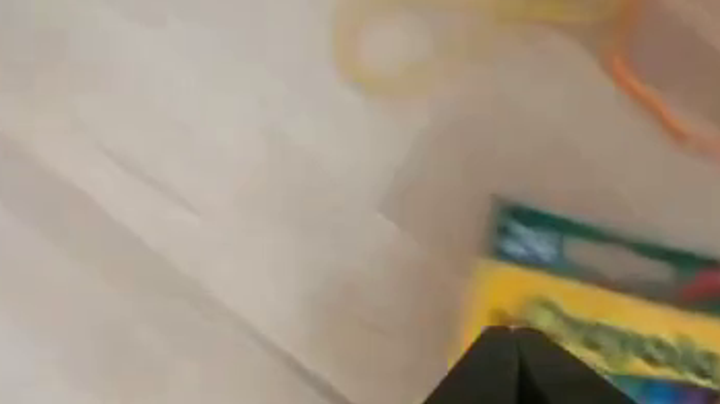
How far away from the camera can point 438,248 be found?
0.591ft

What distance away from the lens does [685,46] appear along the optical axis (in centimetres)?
17.3

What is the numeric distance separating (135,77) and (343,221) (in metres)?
0.07

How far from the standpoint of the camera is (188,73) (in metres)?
0.19

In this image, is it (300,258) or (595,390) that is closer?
(595,390)

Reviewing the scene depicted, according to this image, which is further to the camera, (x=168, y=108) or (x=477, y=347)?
(x=168, y=108)

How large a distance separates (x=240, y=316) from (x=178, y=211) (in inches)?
1.32

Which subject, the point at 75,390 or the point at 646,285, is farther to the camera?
the point at 75,390

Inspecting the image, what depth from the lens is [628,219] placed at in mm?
173

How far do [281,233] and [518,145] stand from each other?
6.9cm

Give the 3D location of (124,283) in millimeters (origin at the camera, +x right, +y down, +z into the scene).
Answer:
(-63, 23, 193)

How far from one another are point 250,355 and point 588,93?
0.383 ft

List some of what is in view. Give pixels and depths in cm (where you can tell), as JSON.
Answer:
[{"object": "crayon box", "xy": [632, 359], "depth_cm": 14.5}, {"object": "yellow rubber band", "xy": [454, 7]}]

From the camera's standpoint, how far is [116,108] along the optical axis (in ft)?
0.64

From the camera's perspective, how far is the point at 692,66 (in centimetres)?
17.3

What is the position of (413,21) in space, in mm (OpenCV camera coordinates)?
(15, -49, 185)

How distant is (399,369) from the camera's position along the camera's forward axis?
180 millimetres

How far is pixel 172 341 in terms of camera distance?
0.19 m
